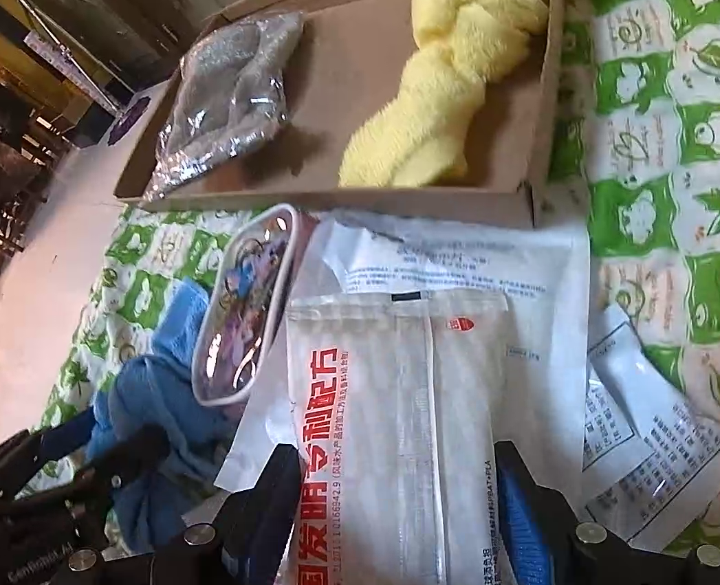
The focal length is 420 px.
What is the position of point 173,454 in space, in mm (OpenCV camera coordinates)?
(-95, 77, 185)

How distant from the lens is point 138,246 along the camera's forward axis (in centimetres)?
29.9

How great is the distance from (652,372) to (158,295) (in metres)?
0.275

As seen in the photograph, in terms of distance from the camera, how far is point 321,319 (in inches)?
5.29

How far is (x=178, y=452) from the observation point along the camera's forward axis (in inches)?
7.28

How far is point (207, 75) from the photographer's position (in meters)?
0.258

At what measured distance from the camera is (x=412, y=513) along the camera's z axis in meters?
0.090

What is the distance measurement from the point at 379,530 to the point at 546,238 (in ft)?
0.442

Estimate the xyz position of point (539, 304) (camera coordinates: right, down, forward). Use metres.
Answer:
(0.066, 0.003, 0.147)

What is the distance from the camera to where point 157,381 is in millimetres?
189

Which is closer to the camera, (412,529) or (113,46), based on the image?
(412,529)

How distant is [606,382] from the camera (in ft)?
0.429

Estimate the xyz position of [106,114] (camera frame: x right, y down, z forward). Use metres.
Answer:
(-1.566, -1.139, 2.109)

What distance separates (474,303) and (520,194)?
43 millimetres

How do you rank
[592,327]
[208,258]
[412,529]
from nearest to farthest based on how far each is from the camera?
[412,529] < [592,327] < [208,258]

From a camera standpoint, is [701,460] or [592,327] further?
[592,327]

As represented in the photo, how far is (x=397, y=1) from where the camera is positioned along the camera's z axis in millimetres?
258

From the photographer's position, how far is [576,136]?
0.174 metres

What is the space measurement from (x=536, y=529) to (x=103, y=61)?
2.853 meters

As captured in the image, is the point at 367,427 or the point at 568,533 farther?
the point at 367,427

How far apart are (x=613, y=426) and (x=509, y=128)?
14.1 cm

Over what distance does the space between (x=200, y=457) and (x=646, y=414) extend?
19.6cm

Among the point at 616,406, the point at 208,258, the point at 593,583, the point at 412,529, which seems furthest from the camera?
the point at 208,258
